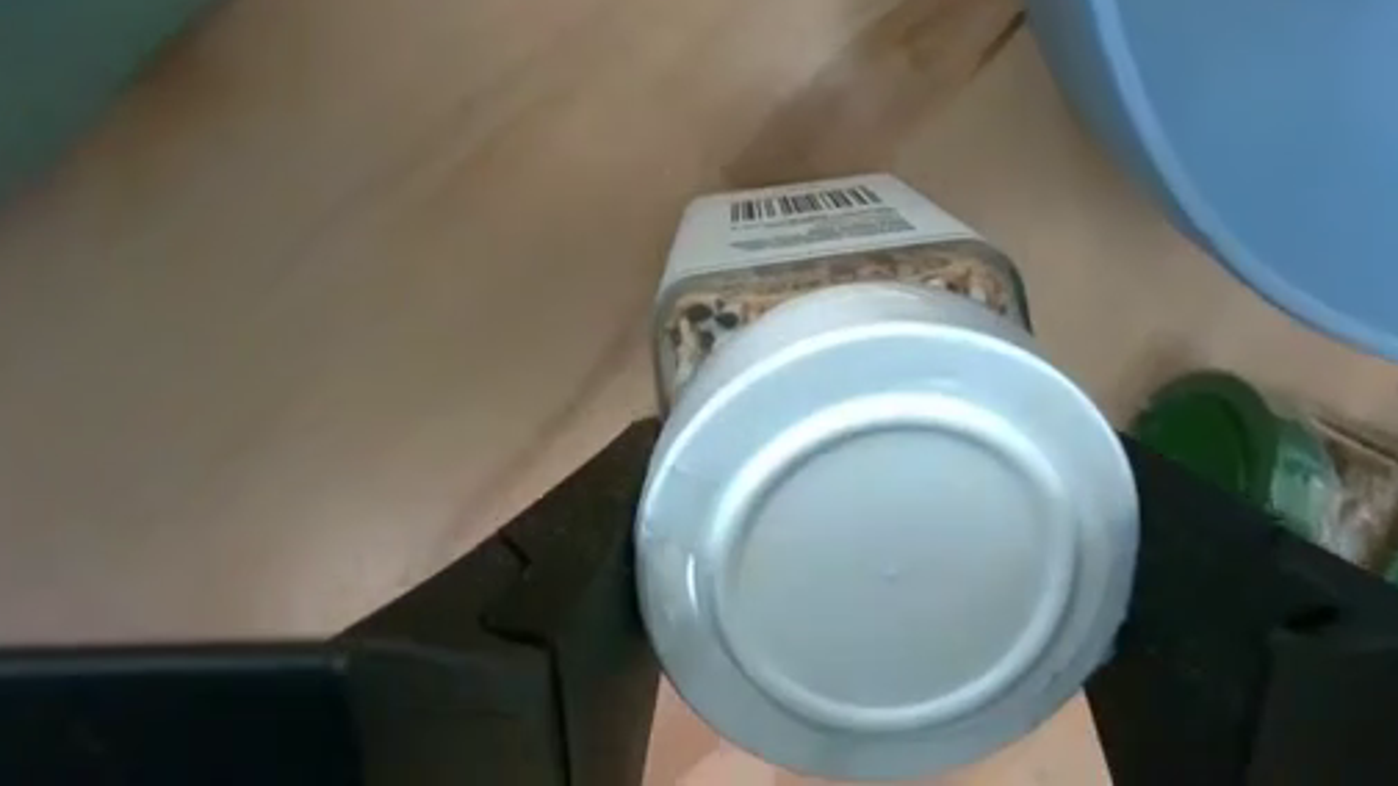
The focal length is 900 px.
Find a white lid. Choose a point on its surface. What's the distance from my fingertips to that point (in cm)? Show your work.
Where the fingertips would meet: pixel (854, 453), depth ≈ 11.0 cm
White lid: pixel (890, 521), depth ≈ 7.6 cm
Forward = object depth - fingertip depth = 7.6 - 11.0 = -3.4 cm
Right of the fingertips ≈ 0.0 cm
Down from the fingertips ≈ 0.0 cm
Straight-line distance = sqrt(forward^2 + right^2 + down^2) = sqrt((-3.4)^2 + 0.0^2 + 0.0^2) = 3.4 cm
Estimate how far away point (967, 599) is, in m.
0.077
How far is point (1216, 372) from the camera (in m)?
0.185
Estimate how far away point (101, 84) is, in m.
0.135
